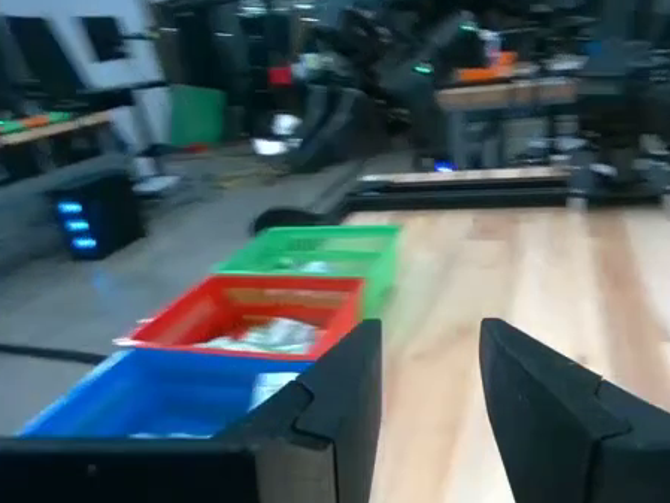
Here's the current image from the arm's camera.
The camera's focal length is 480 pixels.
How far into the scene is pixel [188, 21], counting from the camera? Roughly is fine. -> 16ft.
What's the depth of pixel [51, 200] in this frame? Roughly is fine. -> 11ft.
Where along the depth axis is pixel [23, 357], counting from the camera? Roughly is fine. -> 8ft.
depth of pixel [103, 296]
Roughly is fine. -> 9ft.
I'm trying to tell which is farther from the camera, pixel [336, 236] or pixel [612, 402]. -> Pixel [336, 236].
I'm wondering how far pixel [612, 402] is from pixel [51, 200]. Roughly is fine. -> 12ft.
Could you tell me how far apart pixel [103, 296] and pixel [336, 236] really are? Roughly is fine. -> 9ft.
